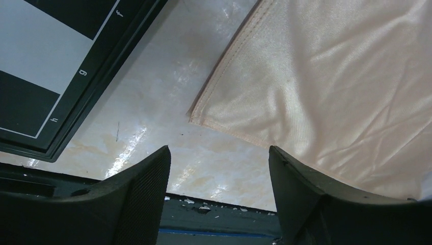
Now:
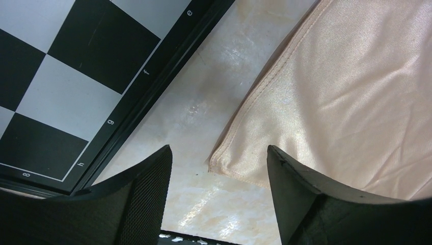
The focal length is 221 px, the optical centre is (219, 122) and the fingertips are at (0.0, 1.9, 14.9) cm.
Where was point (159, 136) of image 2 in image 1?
[140, 92]
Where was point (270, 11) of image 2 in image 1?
out of view
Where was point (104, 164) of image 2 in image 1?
[81, 120]
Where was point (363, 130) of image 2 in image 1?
[356, 85]
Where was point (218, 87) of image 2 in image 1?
[203, 39]
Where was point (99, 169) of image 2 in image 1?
[76, 125]
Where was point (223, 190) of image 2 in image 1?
[210, 150]
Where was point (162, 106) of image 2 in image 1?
[142, 59]
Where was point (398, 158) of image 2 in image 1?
[385, 118]
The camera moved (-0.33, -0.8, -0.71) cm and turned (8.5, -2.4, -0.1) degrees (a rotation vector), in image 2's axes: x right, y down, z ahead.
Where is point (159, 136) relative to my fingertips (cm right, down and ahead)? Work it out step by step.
Same point in image 1: (140, 92)
Lens distortion: small
With the camera's turn undone = (140, 92) rotated by (-8.5, 2.4, 0.1) degrees = (151, 125)
Parallax in y = 125 - 136 = -11 px
Pixels from centre = 125 - 122 = 3 px
Depth = (focal length * move down - pixels from centre * move ahead) / parallax = (221 * (-0.8) - 3 * (-0.71)) / (-11) = (-176.8 - (-2.13)) / (-11) = -174.67 / (-11) = 15.9 cm
Right of the camera = (x - centre x) * depth / focal length = (159 - 219) * 15.9 / 221 = -4.3 cm
Down from the camera = (y - centre y) * depth / focal length = (136 - 122) * 15.9 / 221 = 1.0 cm
Offset = (right, down, depth) - fingertips = (-4.3, 1.0, 15.9) - (0.0, 1.9, 14.9) = (-4.3, -0.9, 1.0) cm
Is that point where the fingertips would close? maybe
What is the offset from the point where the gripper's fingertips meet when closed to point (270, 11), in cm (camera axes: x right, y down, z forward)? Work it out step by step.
Same point in image 1: out of view, so can't triangulate
Estimated depth ~ 12.9 cm
Right of the camera = (x - centre x) * depth / focal length = (270 - 219) * 12.9 / 221 = 3.0 cm
Down from the camera = (y - centre y) * depth / focal length = (11 - 122) * 12.9 / 221 = -6.5 cm
Offset = (right, down, depth) - fingertips = (3.0, -6.5, 12.9) - (0.0, 1.9, 14.9) = (3.0, -8.4, -2.0) cm
Is that point where the fingertips would close? no
